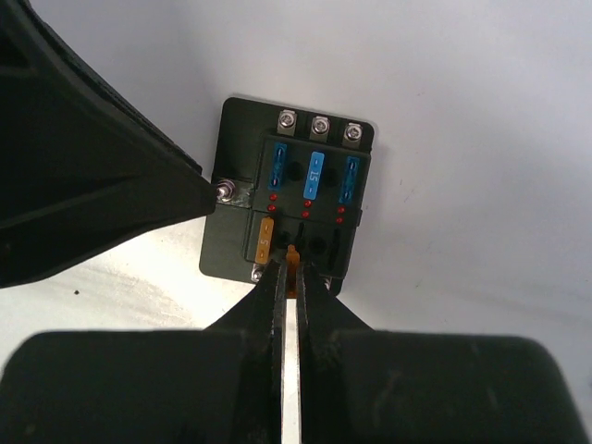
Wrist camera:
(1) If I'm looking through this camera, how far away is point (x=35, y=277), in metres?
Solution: 0.109 metres
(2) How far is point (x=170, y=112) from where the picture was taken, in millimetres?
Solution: 169 millimetres
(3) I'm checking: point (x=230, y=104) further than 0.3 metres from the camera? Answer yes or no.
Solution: no
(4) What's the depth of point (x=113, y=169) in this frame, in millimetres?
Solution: 113 millimetres
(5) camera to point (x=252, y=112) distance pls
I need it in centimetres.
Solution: 16.4 centimetres
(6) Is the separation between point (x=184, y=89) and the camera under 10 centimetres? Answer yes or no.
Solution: no
